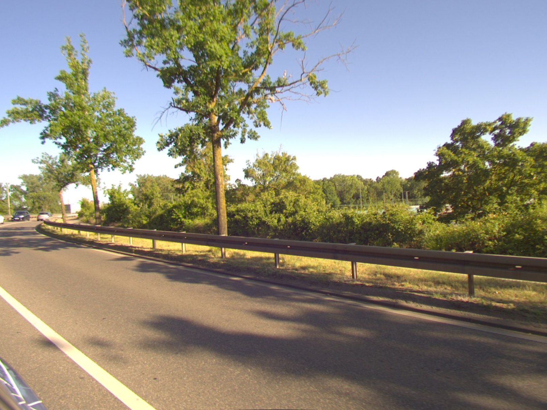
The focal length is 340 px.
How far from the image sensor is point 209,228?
1606 centimetres

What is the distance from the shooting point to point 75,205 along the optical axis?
5288cm

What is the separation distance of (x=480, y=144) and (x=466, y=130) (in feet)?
2.75

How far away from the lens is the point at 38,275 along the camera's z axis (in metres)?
8.19

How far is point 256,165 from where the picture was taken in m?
16.7

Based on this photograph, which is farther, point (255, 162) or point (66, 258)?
point (255, 162)

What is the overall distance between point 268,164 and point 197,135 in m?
7.07

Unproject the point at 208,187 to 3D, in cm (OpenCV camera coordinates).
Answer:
(-406, -107, 2129)

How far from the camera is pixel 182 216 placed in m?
18.2

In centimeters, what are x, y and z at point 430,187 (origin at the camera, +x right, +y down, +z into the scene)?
(653, -71, 1408)

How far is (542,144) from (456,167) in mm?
2851

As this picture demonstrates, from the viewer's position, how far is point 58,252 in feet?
42.6

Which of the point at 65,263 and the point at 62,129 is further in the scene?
the point at 62,129

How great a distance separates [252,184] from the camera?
723 inches

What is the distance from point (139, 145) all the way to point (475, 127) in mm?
16765

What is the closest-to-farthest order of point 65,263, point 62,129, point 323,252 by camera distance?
point 323,252 → point 65,263 → point 62,129

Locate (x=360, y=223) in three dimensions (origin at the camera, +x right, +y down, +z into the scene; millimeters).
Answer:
(2694, 574, 10576)

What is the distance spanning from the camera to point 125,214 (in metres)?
27.7

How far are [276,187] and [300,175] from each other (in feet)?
4.62

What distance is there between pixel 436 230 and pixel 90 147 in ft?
51.0

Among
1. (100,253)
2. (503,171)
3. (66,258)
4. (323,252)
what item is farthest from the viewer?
(503,171)

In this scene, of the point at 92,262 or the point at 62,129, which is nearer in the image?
the point at 92,262

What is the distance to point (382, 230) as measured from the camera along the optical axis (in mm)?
10041
